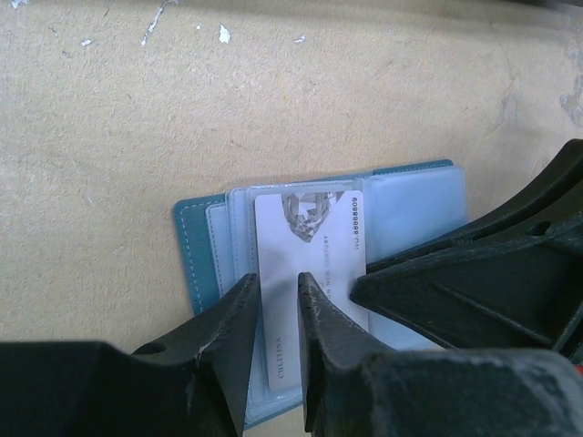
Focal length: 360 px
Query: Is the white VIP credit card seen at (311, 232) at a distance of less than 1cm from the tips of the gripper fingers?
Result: No.
